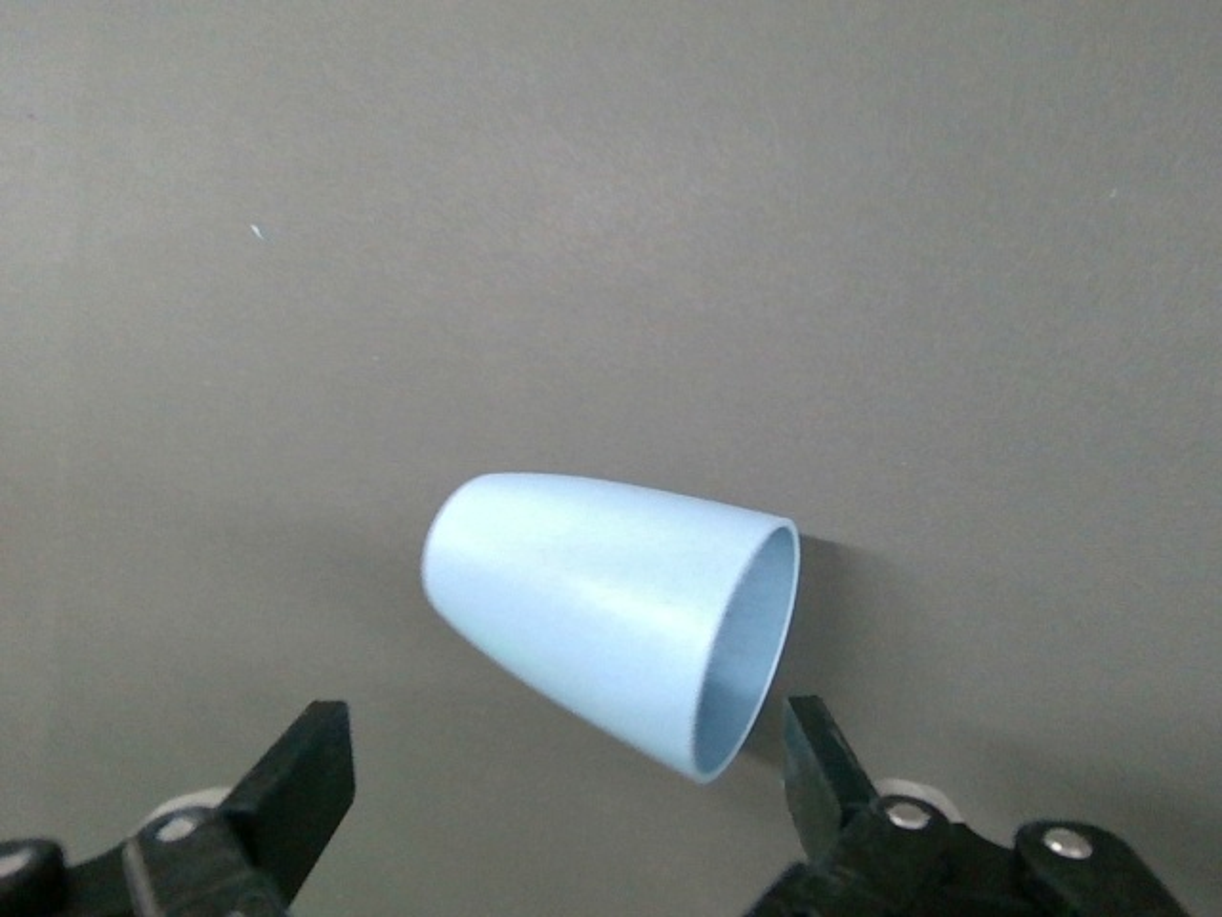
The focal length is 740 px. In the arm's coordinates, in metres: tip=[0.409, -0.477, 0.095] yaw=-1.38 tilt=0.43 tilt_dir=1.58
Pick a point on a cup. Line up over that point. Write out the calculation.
Cup: pixel (611, 619)
Where the gripper would land: (621, 707)
Offset right in the picture ≈ -0.003 m
Offset up in the picture ≈ 0.023 m
Picture right, in the arm's axes = (cos(yaw), sin(yaw)) = (cos(-1.38), sin(-1.38)) = (0.190, -0.982)
Picture up, in the arm's axes = (-sin(yaw), cos(yaw)) = (0.982, 0.190)
Move = offset right · picture right + offset up · picture up = -0.003 · (0.190, -0.982) + 0.023 · (0.982, 0.190) = (0.022, 0.007) m
Goal = tip + move = (0.409, -0.477) + (0.022, 0.007) = (0.431, -0.470) m
Distance to move = √(0.022² + 0.007²) = 0.023 m
Lined up already (within 0.02 m)? 0.023 ≥ 0.02, so no
